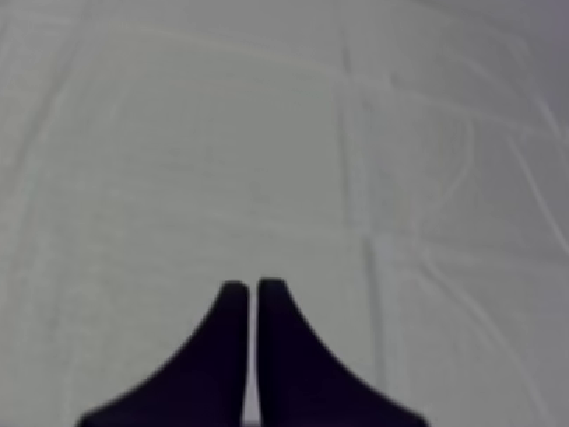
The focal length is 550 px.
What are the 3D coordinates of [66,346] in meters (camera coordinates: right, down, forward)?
(-0.111, 0.069, 0.257)

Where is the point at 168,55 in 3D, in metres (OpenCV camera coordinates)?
(-0.097, -0.132, 0.434)

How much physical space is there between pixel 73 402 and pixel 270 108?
267 mm

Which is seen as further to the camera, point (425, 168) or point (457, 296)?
point (425, 168)

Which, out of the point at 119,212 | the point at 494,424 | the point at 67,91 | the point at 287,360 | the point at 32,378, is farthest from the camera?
the point at 67,91

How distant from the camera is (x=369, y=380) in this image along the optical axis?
0.947 ft

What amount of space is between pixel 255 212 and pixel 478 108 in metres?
0.274

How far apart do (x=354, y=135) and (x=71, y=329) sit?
259mm

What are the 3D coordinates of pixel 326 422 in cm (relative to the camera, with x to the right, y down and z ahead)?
(0.5, 2.5, 6.2)

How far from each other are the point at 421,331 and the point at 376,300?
3.4 centimetres

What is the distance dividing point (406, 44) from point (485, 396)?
0.377 metres

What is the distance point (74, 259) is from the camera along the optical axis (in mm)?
293

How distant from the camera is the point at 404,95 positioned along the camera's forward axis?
0.476m

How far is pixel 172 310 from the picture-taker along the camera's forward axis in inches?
11.29

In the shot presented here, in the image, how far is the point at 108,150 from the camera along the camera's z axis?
13.87 inches

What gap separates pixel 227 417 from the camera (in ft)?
0.207

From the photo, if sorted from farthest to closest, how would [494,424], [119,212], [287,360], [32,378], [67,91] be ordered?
1. [67,91]
2. [119,212]
3. [494,424]
4. [32,378]
5. [287,360]

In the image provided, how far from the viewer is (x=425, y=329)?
319 millimetres

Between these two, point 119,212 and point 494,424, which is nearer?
point 494,424

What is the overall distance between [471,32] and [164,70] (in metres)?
0.381

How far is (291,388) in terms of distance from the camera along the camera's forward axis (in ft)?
0.238

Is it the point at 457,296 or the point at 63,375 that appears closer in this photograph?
the point at 63,375

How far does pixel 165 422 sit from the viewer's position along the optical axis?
0.196ft
